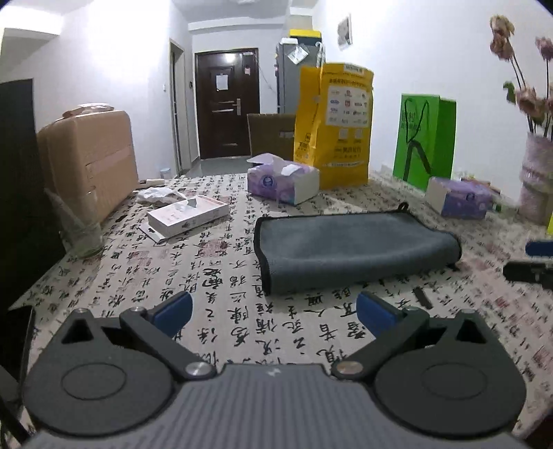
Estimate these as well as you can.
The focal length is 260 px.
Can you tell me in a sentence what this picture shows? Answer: A dark grey cloth lies on a table with a floral tablecloth, surrounded by boxes and bags, with black gripper fingers in the foreground.
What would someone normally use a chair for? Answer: A chair is normally used for sitting on.
Looking at this photo, what's the depth of the grey towel at pixel (352,247) (cm)? Digits only. Answer: 33.6
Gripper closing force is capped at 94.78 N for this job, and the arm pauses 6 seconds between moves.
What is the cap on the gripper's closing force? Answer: 94.78 N
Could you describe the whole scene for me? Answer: A table covered with a flower-patterned cloth fills most of the view, with a dark folded cloth in the middle and purple boxes, a yellow bag and a green bag towards the back. A tan bag sits on the left and some dried-looking flowers stand on the right. Behind the table are white walls and a dark door, and two black gripper fingers reach in from the bottom.
Is distance camera to the tan suitcase at pixel (89,162) smaller than 77 cm? Answer: Yes.
How far are the tan suitcase at pixel (89,162) and the grey towel at pixel (352,247) from each other (cm)? Digits only. Answer: 48.5
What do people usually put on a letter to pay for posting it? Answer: A postage stamp
How far do you reckon the tabletop at pixel (221,321) is from pixel (337,296) (cm)? Digits only. Answer: 13.0
